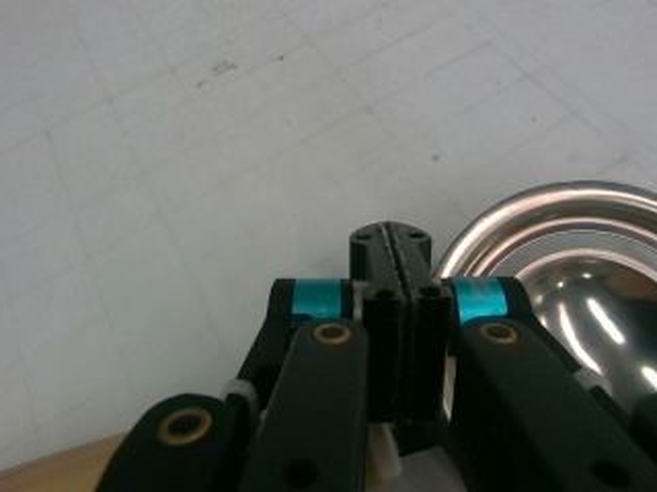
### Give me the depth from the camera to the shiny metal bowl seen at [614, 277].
9.1 cm

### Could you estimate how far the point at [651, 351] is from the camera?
8.5 cm

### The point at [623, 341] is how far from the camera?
8.7 cm

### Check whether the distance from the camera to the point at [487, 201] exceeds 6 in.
no

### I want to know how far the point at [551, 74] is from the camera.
13.5 cm

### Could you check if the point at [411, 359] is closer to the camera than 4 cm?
no

